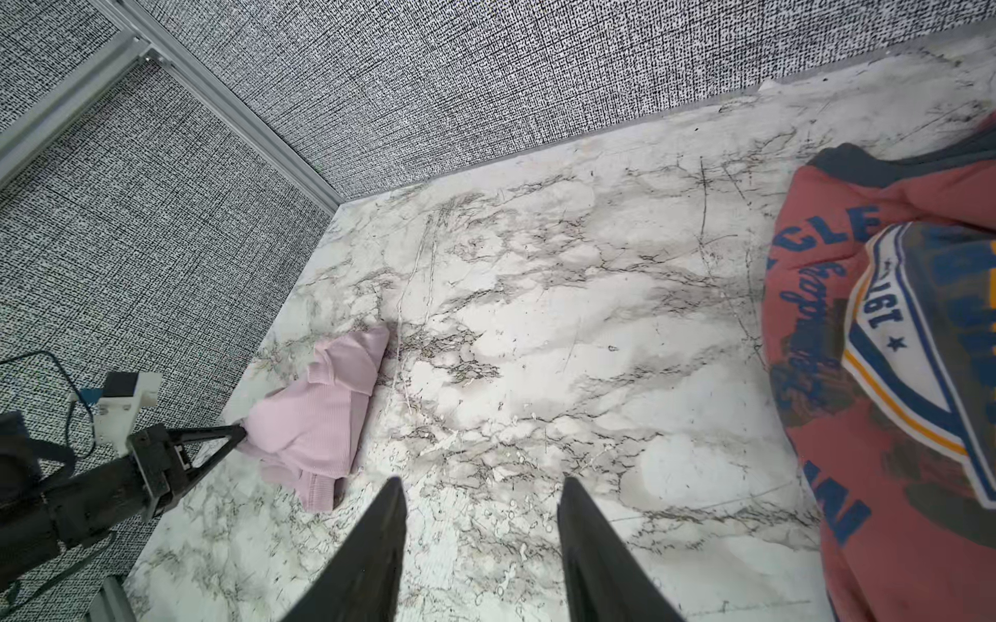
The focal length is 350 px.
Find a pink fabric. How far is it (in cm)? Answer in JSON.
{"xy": [302, 426], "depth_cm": 39.2}
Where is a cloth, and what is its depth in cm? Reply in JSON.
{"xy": [880, 281], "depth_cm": 18.3}
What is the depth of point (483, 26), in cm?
41.9
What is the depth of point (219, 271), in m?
0.664
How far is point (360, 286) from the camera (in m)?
0.578
